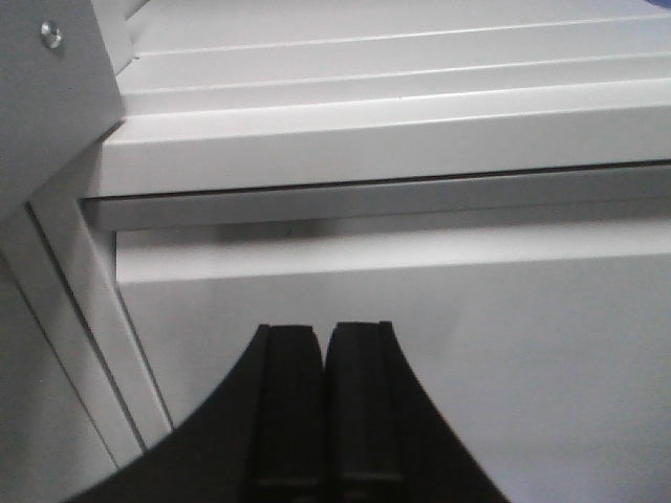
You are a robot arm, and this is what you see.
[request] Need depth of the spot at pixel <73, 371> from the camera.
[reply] approximately 0.264 m
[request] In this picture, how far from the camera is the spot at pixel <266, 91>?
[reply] approximately 0.210 m
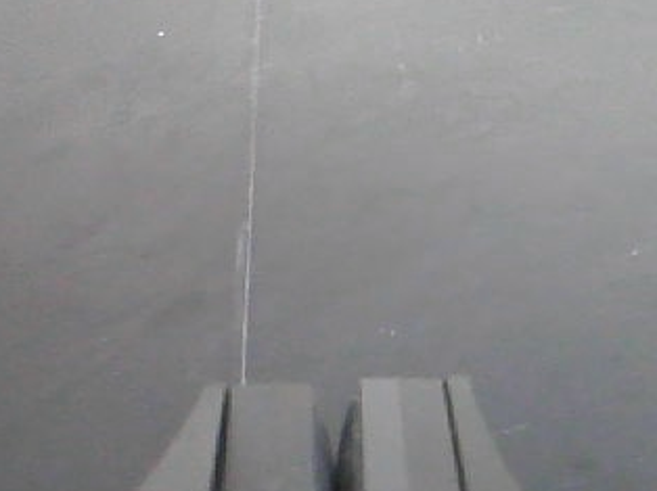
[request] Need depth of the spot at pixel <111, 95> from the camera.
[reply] approximately 0.470 m
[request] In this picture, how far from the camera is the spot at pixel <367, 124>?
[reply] approximately 0.433 m
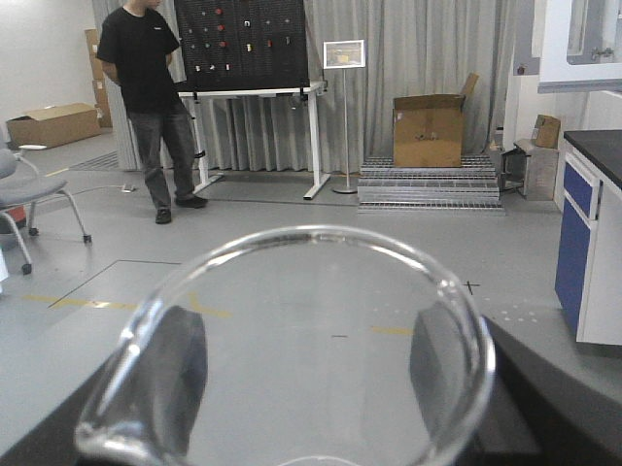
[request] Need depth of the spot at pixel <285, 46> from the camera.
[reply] approximately 3.434 m
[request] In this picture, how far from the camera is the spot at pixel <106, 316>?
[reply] approximately 2.245 m
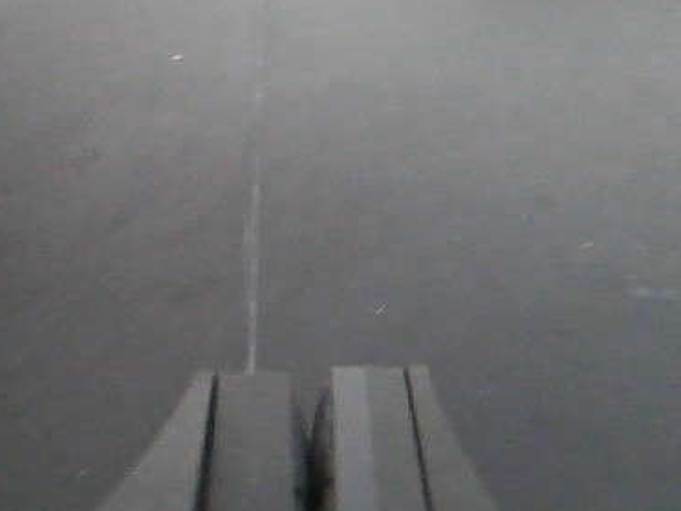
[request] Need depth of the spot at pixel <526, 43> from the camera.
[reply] approximately 0.507 m
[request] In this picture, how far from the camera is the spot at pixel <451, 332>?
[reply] approximately 0.328 m
